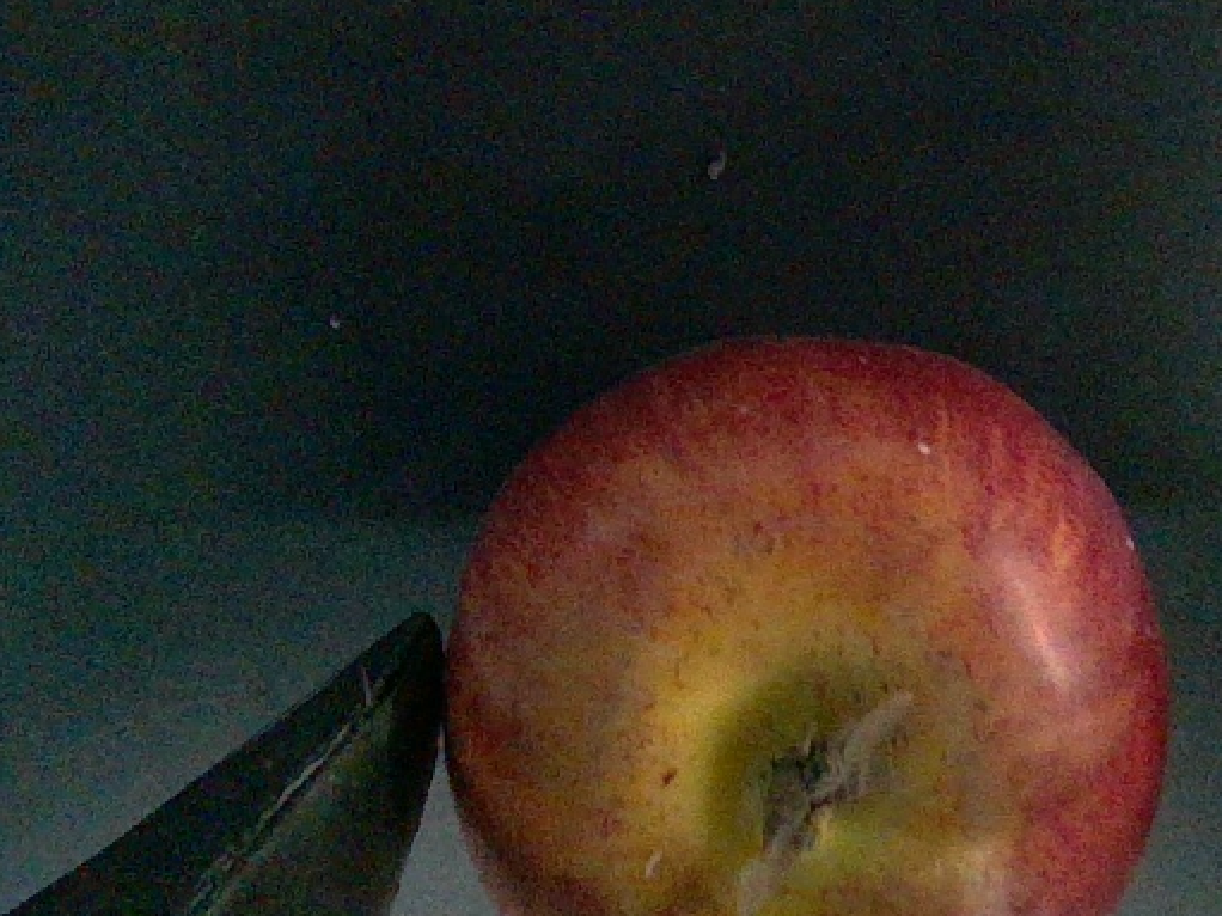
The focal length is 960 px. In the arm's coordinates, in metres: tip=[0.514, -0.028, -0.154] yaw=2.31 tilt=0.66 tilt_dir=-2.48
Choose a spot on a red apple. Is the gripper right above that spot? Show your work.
Red apple: pixel (802, 670)
Spot straight below the gripper: (831, 655)
Gap right in the picture ~ -0.006 m
Gap up in the picture ~ 0.002 m
Picture right, in the arm's axes = (cos(yaw), sin(yaw)) = (cos(2.31), sin(2.31)) = (-0.674, 0.739)
Picture up, in the arm's axes = (-sin(yaw), cos(yaw)) = (-0.739, -0.674)
Move = gap right * picture right + gap up * picture up = -0.006 * (-0.674, 0.739) + 0.002 * (-0.739, -0.674) = (0.003, -0.006) m
New position = tip + move = (0.514, -0.028) + (0.003, -0.006) = (0.517, -0.034) m
Length of the move = sqrt(0.003**2 + (-0.006)**2) = 0.007 m
Lined up (within 0.02 m)? 0.007 < 0.02, so yes
